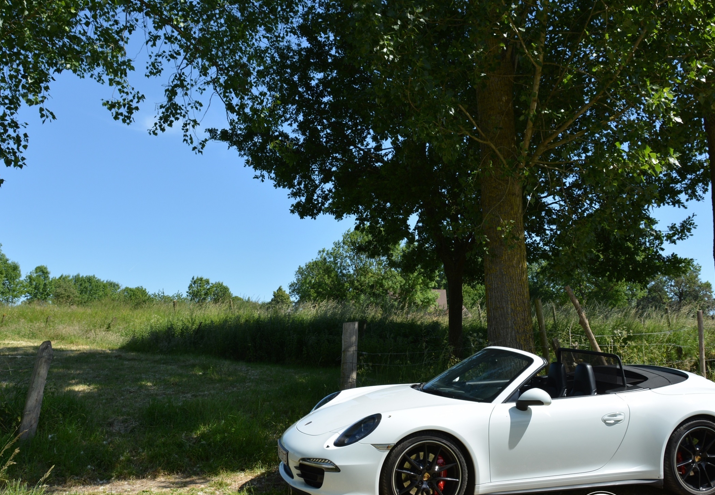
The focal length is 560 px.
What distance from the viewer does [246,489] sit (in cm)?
560

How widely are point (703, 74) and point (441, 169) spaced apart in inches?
209

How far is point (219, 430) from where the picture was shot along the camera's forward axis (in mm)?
7011

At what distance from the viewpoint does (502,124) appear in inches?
349

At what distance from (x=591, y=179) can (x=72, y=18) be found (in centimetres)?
843

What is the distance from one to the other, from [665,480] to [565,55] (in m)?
7.00

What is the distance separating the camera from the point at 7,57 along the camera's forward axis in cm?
915

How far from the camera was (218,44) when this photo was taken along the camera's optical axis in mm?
10224

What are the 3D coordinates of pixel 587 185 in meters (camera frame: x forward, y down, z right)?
(8.41, -0.93, 3.42)

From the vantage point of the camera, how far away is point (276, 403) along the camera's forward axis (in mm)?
8330

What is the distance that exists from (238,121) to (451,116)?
4688 millimetres

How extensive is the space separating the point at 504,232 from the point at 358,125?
20.2 ft

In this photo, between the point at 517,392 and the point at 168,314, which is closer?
the point at 517,392

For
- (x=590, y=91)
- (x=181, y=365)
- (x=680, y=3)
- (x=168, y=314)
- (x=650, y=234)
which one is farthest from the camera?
(x=168, y=314)

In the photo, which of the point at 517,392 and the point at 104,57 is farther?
the point at 104,57

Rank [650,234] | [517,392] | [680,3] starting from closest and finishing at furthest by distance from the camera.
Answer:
[517,392], [680,3], [650,234]

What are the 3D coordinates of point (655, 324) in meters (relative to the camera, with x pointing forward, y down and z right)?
(14.18, 1.95, 7.48)

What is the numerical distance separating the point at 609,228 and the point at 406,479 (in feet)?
17.1

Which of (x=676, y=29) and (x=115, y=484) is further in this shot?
(x=676, y=29)

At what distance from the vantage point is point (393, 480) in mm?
4645

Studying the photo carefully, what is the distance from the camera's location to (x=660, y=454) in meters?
5.13

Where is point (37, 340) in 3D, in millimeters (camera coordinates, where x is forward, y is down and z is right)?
(19923, 3311, -11358)

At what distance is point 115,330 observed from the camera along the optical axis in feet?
68.5
